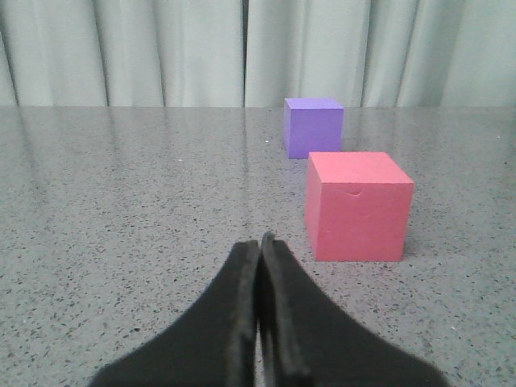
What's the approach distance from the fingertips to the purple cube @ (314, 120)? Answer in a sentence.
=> Counting only the direction the gripper points, the purple cube @ (314, 120) is ahead of the jaw tips by 34.3 centimeters.
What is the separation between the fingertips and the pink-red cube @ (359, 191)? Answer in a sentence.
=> The gap from the gripper tips to the pink-red cube @ (359, 191) is around 15.7 centimeters.
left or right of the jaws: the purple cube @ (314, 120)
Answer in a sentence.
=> The purple cube @ (314, 120) is positioned to the gripper's right.
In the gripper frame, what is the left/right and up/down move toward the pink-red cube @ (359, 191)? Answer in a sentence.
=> The sideways and vertical offset from the gripper's axis to the pink-red cube @ (359, 191) is 6.7 centimeters right and 2.7 centimeters down.
